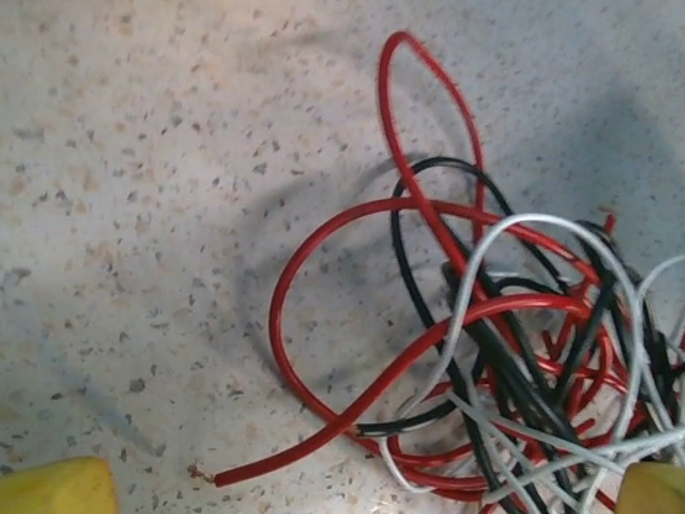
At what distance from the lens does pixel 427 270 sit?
190 mm

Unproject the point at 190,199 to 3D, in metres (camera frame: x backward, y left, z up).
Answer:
(-0.156, 0.041, 0.015)

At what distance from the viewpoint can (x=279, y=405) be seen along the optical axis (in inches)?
5.95

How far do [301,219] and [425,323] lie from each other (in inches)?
1.90

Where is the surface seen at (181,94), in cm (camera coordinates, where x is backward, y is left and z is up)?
(-16.4, 4.5, 4.6)

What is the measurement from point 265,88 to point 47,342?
0.319 ft

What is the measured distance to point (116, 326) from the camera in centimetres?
13.7

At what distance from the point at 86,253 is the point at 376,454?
9.4 centimetres

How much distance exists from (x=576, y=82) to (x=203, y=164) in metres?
0.194

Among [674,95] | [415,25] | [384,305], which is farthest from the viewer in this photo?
[674,95]

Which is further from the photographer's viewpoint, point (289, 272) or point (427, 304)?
point (427, 304)

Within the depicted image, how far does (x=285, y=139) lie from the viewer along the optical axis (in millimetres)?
177

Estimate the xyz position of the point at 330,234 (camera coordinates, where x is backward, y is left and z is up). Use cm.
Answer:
(-16.6, 0.3, 0.6)

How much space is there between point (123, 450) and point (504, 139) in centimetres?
18.0

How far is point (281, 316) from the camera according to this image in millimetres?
148

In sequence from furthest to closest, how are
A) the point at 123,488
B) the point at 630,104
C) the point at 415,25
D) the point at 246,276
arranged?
the point at 630,104, the point at 415,25, the point at 246,276, the point at 123,488

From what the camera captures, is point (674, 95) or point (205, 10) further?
point (674, 95)

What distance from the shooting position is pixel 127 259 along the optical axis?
143mm

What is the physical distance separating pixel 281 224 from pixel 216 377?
0.048 m

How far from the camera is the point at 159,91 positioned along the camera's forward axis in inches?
6.32

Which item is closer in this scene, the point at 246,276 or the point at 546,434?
the point at 546,434

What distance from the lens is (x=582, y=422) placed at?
206mm

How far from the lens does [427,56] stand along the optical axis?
21.8cm
